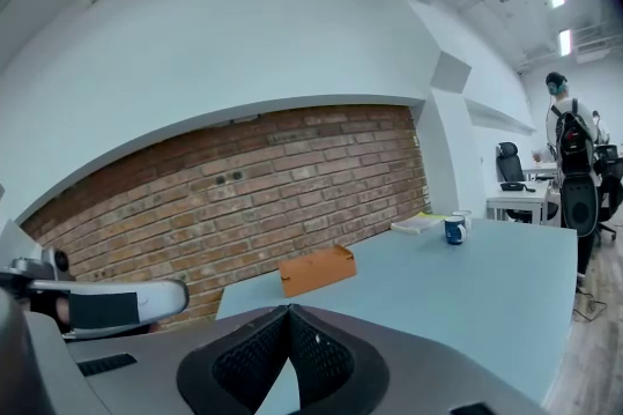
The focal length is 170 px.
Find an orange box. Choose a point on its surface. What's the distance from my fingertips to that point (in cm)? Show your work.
Where the fingertips would meet: pixel (275, 302), depth ≈ 10.7 cm
Orange box: pixel (319, 269), depth ≈ 52.2 cm
Forward = object depth − fingertip depth = 52.2 − 10.7 = 41.5 cm
Right of the fingertips ≈ 10.9 cm
Down from the fingertips ≈ 9.9 cm
Total distance = √(forward² + right² + down²) = √(41.5² + 10.9² + 9.9²) = 44.0 cm
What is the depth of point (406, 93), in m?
0.672
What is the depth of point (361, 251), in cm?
70.8
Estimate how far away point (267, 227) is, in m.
0.741
